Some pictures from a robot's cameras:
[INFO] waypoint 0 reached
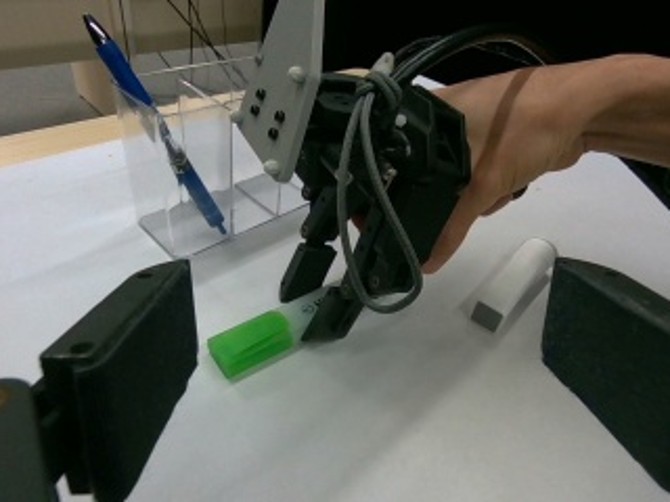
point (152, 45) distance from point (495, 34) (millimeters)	1717
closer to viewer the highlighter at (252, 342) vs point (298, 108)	point (298, 108)
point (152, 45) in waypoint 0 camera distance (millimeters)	1618
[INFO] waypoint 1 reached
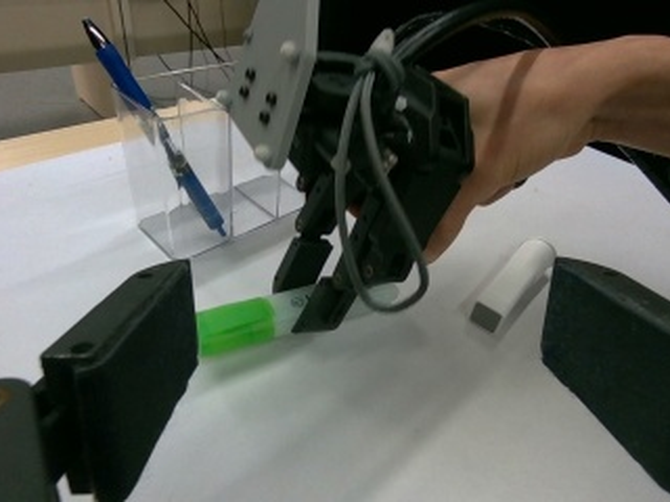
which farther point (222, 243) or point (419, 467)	point (222, 243)
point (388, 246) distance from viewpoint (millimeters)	191
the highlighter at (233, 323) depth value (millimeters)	231
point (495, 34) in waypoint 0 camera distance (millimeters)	201
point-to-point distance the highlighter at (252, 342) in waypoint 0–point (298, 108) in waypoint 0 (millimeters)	123
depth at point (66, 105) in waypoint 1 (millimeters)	1948
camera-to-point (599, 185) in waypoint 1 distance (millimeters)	460
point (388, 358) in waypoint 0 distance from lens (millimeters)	256
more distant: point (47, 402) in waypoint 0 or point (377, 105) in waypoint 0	point (377, 105) in waypoint 0
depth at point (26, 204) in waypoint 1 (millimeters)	329
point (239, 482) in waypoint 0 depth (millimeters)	195
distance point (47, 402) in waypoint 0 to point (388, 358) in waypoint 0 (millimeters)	209
